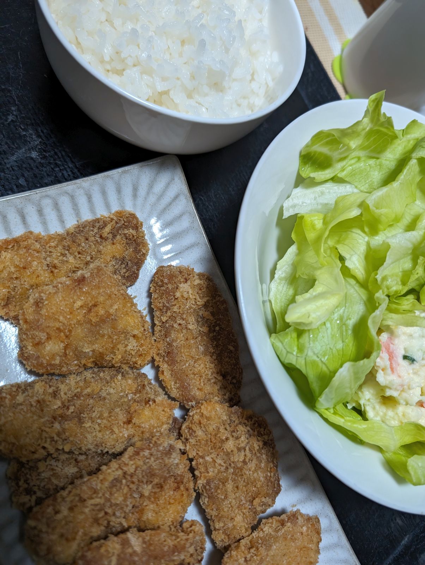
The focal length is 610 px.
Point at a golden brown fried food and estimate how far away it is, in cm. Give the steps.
Location: (231, 468)
Endpoints: (220, 404), (243, 536)
Span in pixels = √((243 - 220)² + (536 - 404)²) = 134 px
Real span ≈ 6.8 cm
Distance = focal length × real span / span in pixels = 610 × 6.8 / 134 = 31.0 cm
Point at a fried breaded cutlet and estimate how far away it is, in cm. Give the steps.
Location: (67, 468)
Endpoints: (11, 492), (179, 419)
Span in pixels = √((179 - 11)² + (492 - 419)²) = 183 px
Real span ≈ 8.6 cm
Distance = focal length × real span / span in pixels = 610 × 8.6 / 183 = 28.7 cm
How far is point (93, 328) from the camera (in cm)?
30.5
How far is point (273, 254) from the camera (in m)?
0.310
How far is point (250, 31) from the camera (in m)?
0.340
